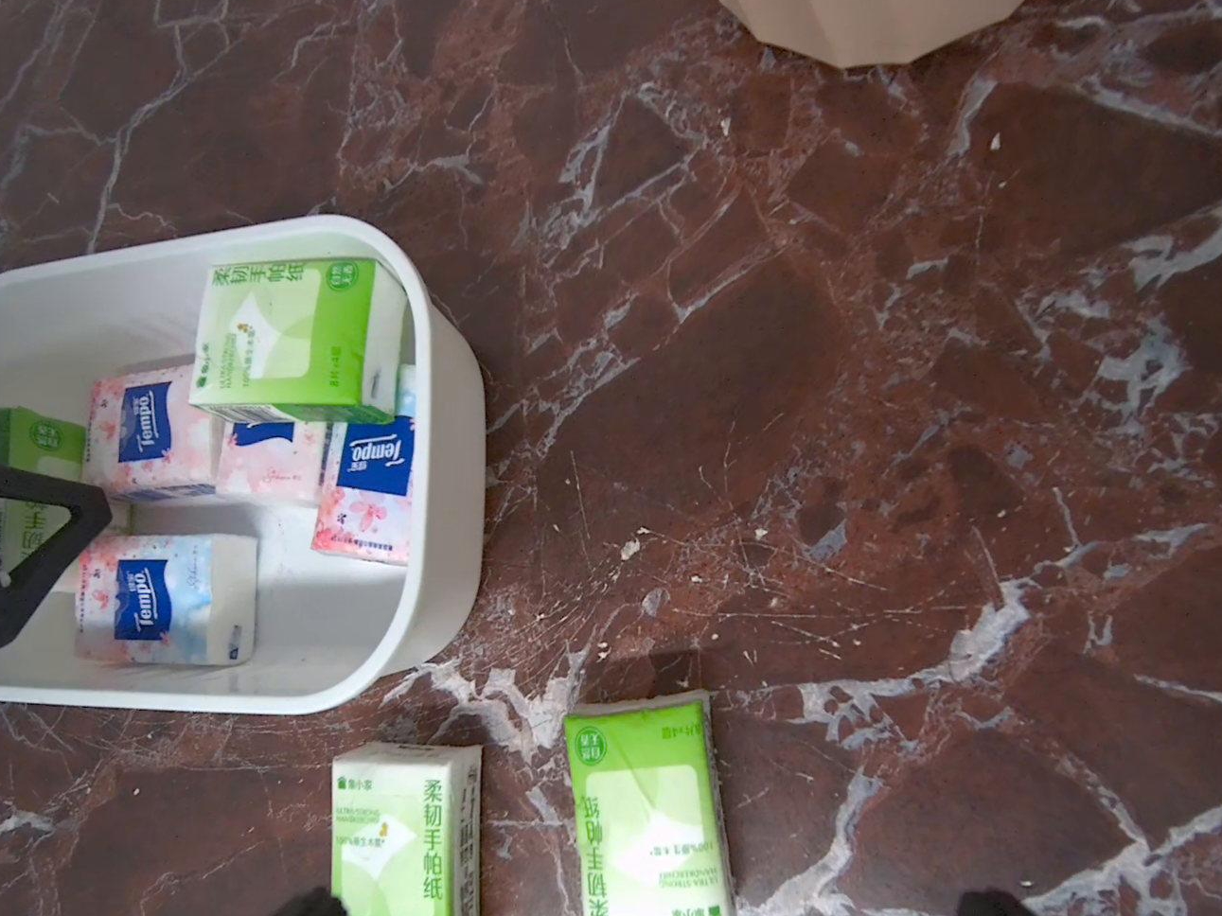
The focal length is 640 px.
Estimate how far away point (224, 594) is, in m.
0.273
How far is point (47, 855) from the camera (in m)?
0.316
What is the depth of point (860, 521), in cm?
23.8
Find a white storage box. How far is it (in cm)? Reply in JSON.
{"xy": [61, 323], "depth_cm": 28.9}
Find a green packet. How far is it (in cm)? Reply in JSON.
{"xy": [642, 756], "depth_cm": 22.0}
